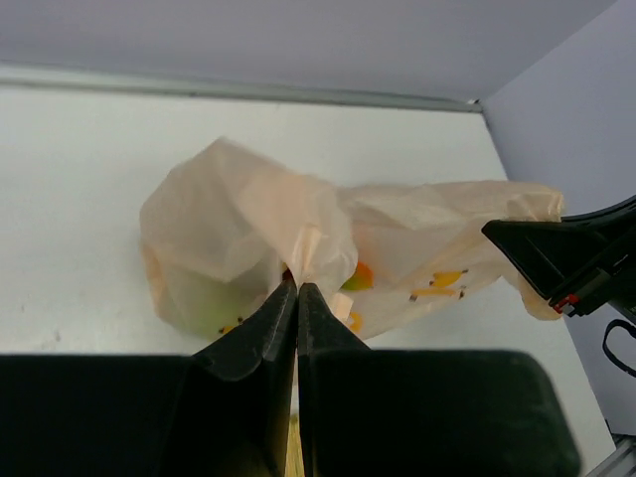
**please estimate depth for the surface at (517, 116)
[millimeters] Number only.**
814

**What depth does the camera see the surface at (212, 120) at? [millimeters] Number only.**
550

**Could you estimate how far the surface at (99, 144) is from the camera? [millimeters] Number only.**
469

**What's the distance to the surface at (219, 115) from the camera position? [millimeters] Number only.**
559

**is the surface at (79, 243) nearer to camera compared to the surface at (573, 290)**
No.

**So is the surface at (118, 69) further from the camera than 200 millimeters, would you say?**
Yes.

**Compute the norm of the vector from the surface at (118, 69) to the surface at (573, 290). [millimeters] Number only.**
547

**What distance separates the surface at (99, 144) from the surface at (219, 115)? [millimeters] Number only.**
166

